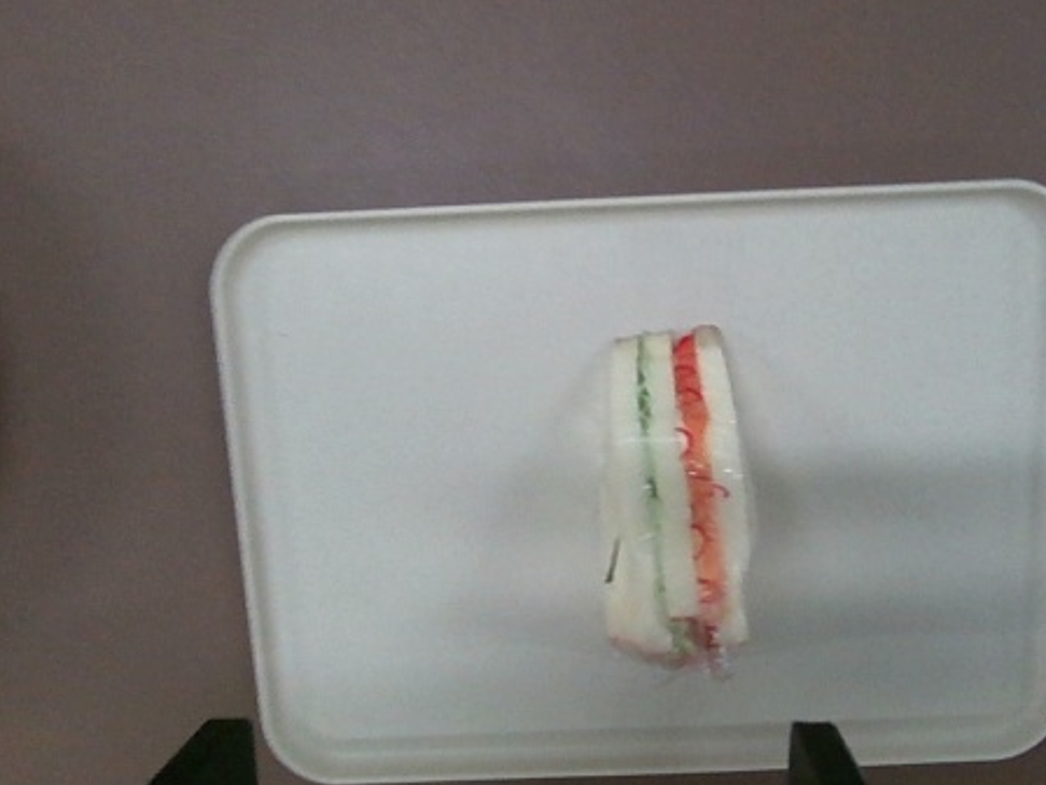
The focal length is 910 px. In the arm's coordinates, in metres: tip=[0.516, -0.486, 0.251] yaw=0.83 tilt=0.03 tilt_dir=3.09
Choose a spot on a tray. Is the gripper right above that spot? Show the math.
Tray: at (412, 358)
Going straight down, the gripper lands at: (578, 479)
Offset right in the image ~ -0.073 m
Offset up in the image ~ 0.056 m
Image right, in the arm's axes = (cos(yaw), sin(yaw)) = (cos(0.83), sin(0.83)) = (0.675, 0.738)
Image up, in the arm's axes = (-sin(yaw), cos(yaw)) = (-0.738, 0.675)
Move = offset right * image right + offset up * image up = -0.073 * (0.675, 0.738) + 0.056 * (-0.738, 0.675) = (-0.091, -0.016) m
Goal = tip + move = (0.516, -0.486) + (-0.091, -0.016) = (0.425, -0.502) m
Length of the move = sqrt((-0.091)**2 + (-0.016)**2) = 0.092 m
Lined up (within 0.02 m)? 0.092 >= 0.02, so no
